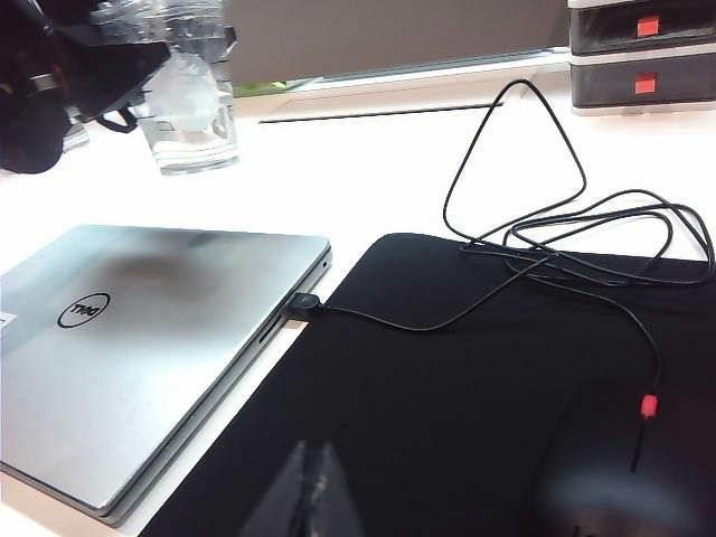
1. Quick check: fingertips to the laptop, along the approach axis, how far in cm?
21.8
2. Quick check: fingertips to the mouse, along the approach axis, how far in cm?
5.4
3. Measure the sideways offset of the laptop from the jaws. I need it in cm.
left by 15.8
